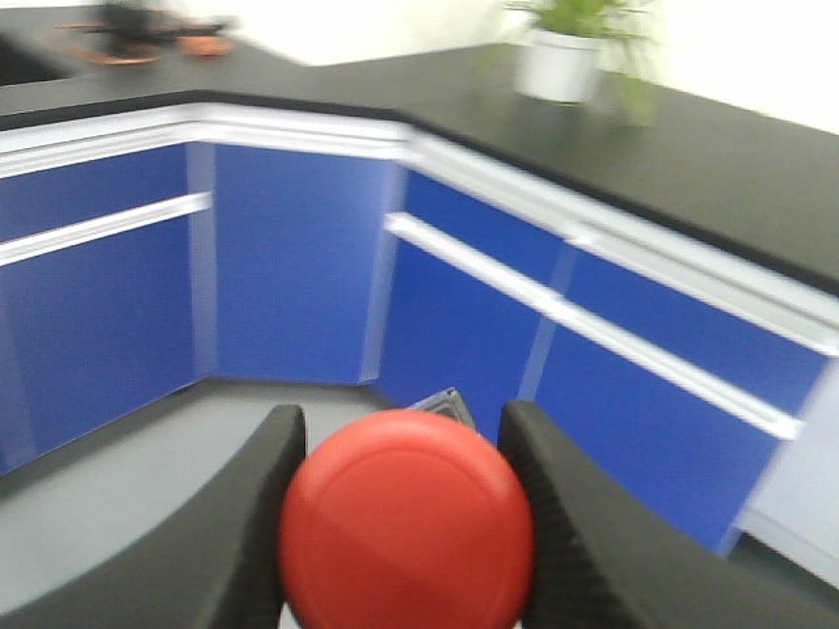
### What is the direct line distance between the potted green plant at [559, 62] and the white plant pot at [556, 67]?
roughly 1.1 cm

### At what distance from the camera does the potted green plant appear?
roughly 131.2 cm

